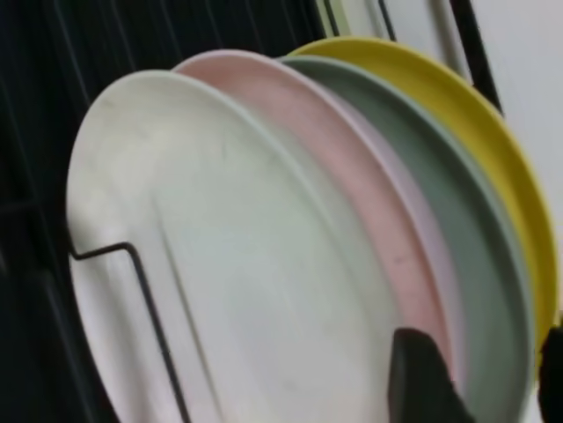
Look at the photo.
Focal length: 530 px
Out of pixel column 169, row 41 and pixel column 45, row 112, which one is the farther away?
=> pixel column 169, row 41
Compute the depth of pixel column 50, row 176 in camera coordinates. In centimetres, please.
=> 27.2 cm
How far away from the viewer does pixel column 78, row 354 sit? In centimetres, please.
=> 26.5 cm
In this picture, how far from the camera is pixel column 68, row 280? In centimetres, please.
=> 26.8 cm
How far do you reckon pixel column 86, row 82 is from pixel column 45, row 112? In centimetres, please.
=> 2.8 cm
